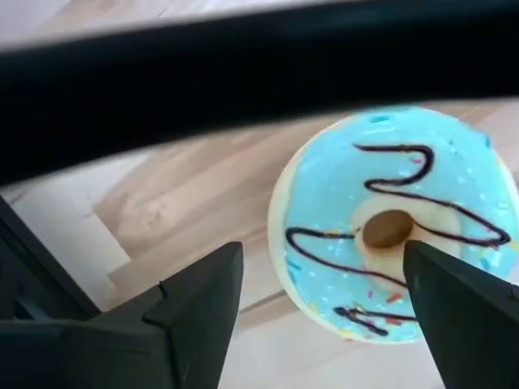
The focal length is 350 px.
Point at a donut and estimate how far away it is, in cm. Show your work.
Pixel: (398, 177)
Edge pixels: (288, 292), (493, 148)
Span in the image = √((493 - 288)² + (292 - 148)²) = 251 px
Real span ≈ 8.2 cm
Depth = focal length × real span / span in the image = 350 × 8.2 / 251 = 11.4 cm
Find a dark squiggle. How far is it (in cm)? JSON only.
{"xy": [502, 239], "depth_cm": 10.7}
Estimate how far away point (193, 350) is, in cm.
6.9
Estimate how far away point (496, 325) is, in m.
0.065
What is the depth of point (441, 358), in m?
0.084
